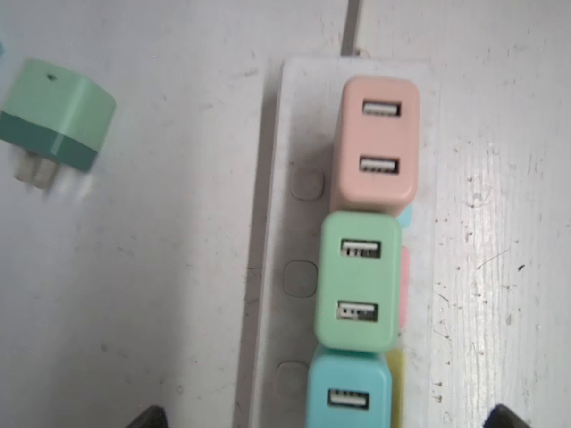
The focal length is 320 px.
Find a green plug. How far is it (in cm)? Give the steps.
Position in the image: (55, 116)
Endpoints: (28, 182), (74, 72)
Span in the image = sqrt((74 - 28)^2 + (182 - 72)^2) = 119 px
True span: about 6.5 cm
Distance = focal length * true span / span in the image = 320 * 6.5 / 119 = 17.5 cm
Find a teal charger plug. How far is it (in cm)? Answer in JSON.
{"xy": [350, 383], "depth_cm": 9.7}
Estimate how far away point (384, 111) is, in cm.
10.5
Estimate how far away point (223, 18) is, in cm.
19.3
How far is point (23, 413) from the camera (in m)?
0.177
